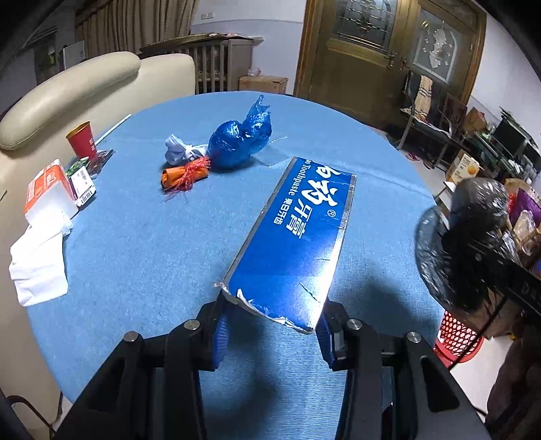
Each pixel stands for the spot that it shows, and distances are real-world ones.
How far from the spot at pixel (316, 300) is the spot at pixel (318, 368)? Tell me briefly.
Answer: Around 4.7 in, point to point.
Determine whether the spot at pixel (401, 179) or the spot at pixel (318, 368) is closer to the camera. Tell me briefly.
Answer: The spot at pixel (318, 368) is closer.
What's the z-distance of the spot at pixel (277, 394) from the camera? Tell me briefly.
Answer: Estimated at 5.2 in.
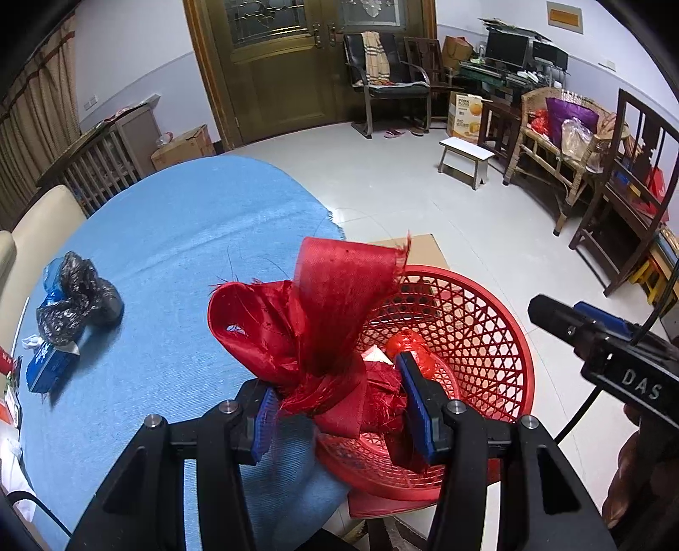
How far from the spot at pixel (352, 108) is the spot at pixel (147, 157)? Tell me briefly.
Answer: Around 76.1 in, point to point.
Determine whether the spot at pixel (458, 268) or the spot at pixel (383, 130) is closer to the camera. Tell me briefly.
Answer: The spot at pixel (458, 268) is closer.
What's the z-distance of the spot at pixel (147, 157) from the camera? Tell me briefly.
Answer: Estimated at 57.3 in.
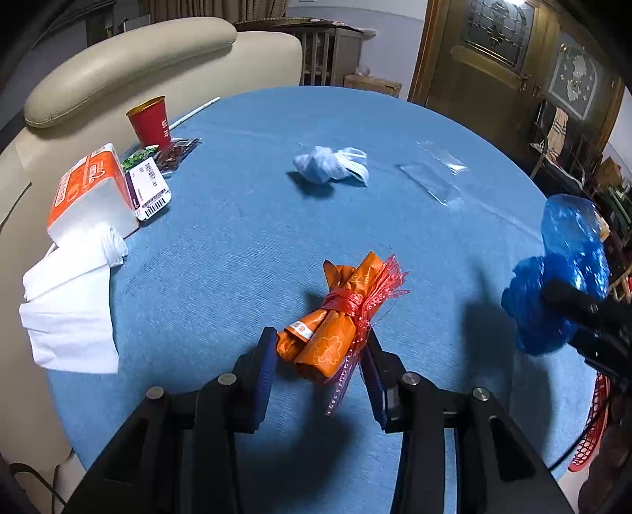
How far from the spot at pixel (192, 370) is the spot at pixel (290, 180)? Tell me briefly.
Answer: Around 7.7 in, point to point.
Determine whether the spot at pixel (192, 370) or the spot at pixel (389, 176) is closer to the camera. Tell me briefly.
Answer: The spot at pixel (192, 370) is closer.
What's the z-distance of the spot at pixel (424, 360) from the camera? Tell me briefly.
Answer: Estimated at 5.5 in.
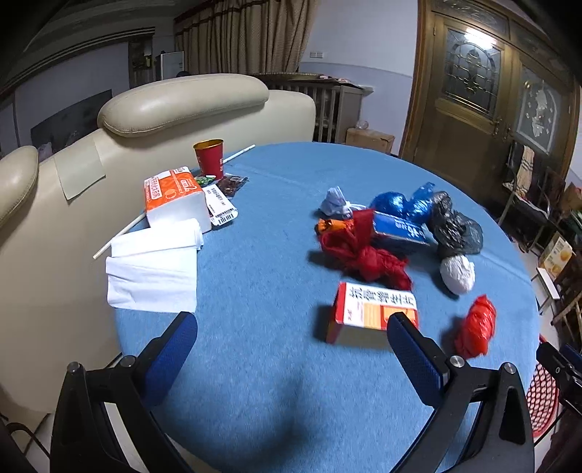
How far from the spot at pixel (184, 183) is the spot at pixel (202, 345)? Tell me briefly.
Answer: Around 8.8 in, point to point.
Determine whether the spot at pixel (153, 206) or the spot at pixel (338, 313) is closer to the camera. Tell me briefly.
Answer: The spot at pixel (338, 313) is closer.
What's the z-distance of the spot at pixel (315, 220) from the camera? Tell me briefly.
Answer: Estimated at 13.9 in.
